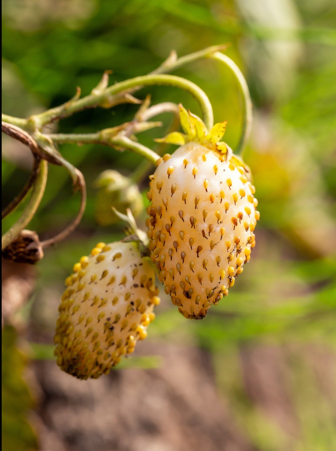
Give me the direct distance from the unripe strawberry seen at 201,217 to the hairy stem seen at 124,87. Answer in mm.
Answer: 18 mm.
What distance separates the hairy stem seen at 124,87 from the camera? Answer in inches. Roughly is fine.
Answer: 3 in.
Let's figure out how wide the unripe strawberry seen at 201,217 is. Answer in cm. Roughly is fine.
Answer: 1 cm.
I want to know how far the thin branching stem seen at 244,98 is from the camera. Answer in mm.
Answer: 79 mm.
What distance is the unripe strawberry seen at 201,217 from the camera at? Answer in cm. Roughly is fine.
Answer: 7 cm.
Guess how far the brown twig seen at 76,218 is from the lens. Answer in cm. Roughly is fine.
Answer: 8 cm.
